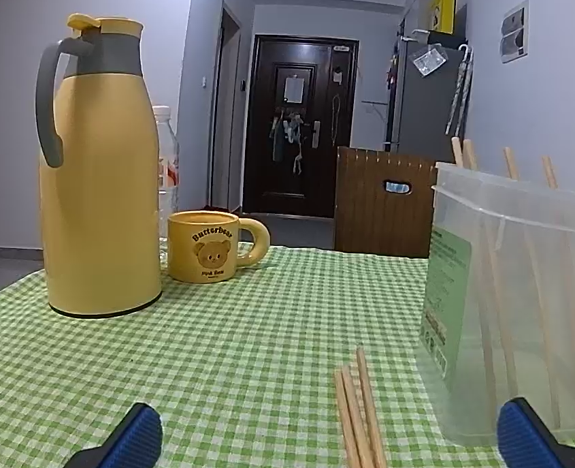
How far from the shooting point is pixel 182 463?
21.9 cm

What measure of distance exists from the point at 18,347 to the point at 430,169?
4.091ft

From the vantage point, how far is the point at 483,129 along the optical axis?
2.524 meters

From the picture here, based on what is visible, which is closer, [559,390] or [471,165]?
[559,390]

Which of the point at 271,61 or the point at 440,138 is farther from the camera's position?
the point at 271,61

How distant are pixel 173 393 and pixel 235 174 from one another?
436.2cm

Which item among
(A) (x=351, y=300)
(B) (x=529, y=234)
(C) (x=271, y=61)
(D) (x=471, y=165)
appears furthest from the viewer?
(C) (x=271, y=61)

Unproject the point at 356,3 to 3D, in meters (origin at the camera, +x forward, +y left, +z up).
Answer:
(4.232, -0.717, 2.655)

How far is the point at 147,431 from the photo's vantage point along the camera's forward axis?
10.2cm

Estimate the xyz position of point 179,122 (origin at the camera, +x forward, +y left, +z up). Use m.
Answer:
(2.676, 0.721, 0.754)

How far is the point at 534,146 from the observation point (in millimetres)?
1802

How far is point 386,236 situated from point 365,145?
3.597m

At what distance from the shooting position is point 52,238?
39.3 cm

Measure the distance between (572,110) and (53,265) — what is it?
1.889 meters

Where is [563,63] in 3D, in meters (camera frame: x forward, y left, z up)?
(1.504, -1.221, 0.833)

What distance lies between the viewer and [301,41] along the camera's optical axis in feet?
14.829

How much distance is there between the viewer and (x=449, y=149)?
297.5cm

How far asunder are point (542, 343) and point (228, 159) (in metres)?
4.134

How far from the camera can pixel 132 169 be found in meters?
0.405

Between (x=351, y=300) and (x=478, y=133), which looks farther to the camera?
(x=478, y=133)

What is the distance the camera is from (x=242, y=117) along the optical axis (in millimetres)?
4550

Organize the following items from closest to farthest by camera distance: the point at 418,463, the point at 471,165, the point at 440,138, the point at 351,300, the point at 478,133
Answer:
the point at 418,463, the point at 471,165, the point at 351,300, the point at 478,133, the point at 440,138

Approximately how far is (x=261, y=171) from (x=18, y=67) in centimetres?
298.1
